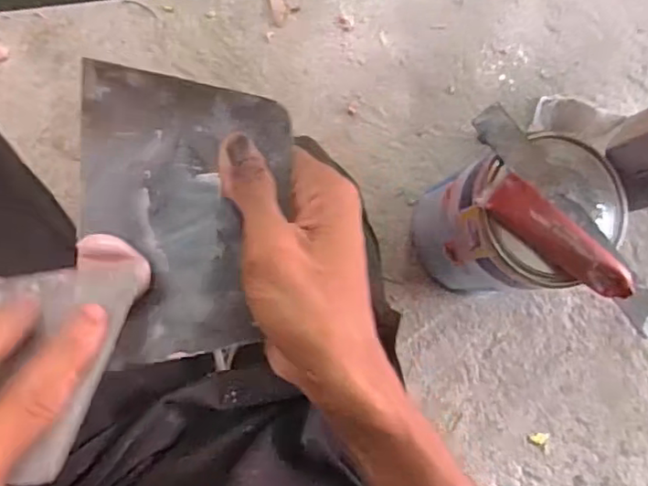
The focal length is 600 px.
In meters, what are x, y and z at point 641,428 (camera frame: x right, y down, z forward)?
(0.475, 0.279, 0.905)

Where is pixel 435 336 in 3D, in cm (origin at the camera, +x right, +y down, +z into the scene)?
(15.2, 12.8, 81.8)

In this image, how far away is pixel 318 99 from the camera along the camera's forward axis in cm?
81.2

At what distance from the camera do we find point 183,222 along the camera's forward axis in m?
0.280

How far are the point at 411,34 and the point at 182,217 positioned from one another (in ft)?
2.199

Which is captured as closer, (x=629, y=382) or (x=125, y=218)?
(x=125, y=218)

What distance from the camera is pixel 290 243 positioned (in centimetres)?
25.4

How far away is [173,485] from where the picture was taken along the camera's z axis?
0.426 meters

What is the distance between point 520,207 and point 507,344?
308 mm

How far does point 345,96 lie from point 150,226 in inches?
23.24

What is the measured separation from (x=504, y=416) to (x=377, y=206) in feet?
1.131

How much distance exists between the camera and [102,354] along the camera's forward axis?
238mm

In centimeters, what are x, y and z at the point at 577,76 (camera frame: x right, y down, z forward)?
(38.2, -25.2, 91.0)

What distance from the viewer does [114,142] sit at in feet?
0.901

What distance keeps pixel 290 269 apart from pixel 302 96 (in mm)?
593

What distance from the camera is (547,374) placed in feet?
2.834

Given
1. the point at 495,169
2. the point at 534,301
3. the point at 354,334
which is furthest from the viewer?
the point at 534,301

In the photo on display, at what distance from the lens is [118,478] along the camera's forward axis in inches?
16.95

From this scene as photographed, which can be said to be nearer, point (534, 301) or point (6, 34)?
point (6, 34)

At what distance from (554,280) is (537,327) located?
0.854 ft

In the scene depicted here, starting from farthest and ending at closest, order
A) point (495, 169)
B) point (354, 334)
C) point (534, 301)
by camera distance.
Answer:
1. point (534, 301)
2. point (495, 169)
3. point (354, 334)

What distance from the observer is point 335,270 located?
0.264 m

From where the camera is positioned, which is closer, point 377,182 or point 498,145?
point 498,145
